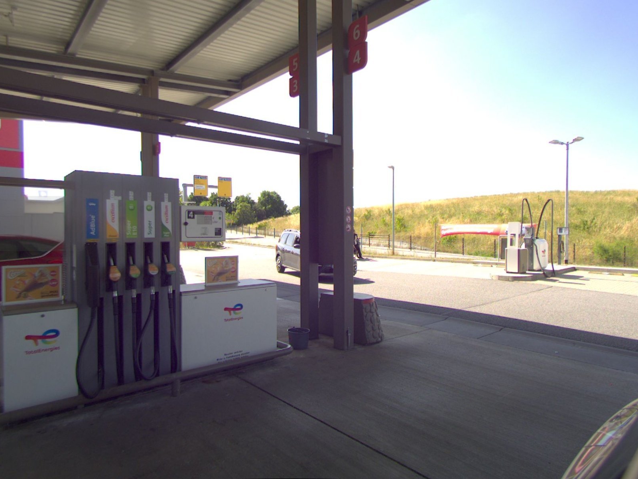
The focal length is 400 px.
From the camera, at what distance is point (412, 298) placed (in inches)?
370

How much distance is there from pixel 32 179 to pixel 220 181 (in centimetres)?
5262

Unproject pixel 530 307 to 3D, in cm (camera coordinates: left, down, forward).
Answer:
(-428, 133, 836)

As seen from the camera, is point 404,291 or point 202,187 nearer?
point 404,291

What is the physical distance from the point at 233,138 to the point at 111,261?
2129mm

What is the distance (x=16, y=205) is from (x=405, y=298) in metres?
7.89

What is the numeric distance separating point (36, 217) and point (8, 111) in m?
1.14

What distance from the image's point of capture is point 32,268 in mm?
3248

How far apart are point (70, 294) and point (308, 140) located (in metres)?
3.06

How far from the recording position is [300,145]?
5.56m

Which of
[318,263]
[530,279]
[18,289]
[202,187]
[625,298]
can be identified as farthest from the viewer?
[202,187]

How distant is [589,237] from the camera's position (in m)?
35.8

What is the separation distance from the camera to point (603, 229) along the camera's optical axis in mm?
36876

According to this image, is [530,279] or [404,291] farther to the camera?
[530,279]

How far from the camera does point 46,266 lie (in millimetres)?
3321

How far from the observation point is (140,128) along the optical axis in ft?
13.6

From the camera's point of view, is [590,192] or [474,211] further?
[590,192]

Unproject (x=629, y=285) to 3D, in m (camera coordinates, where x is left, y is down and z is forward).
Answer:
(-8.78, 1.26, 11.88)

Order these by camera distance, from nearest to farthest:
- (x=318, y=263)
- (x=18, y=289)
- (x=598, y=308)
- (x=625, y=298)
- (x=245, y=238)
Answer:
(x=18, y=289), (x=318, y=263), (x=598, y=308), (x=625, y=298), (x=245, y=238)

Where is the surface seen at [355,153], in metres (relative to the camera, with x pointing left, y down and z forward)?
(-0.48, -1.11, 5.32)

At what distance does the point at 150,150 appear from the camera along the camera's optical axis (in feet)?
33.8

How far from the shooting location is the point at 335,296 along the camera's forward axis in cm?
958

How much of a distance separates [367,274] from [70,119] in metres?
12.3
